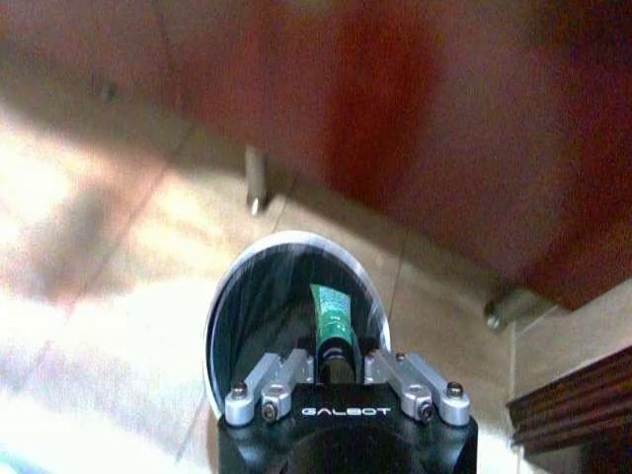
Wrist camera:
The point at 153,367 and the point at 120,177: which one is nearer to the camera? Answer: the point at 153,367
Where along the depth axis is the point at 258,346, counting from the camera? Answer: approx. 55.9 centimeters
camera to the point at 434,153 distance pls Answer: approx. 48.4 centimeters
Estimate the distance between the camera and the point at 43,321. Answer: approx. 61.8 centimeters
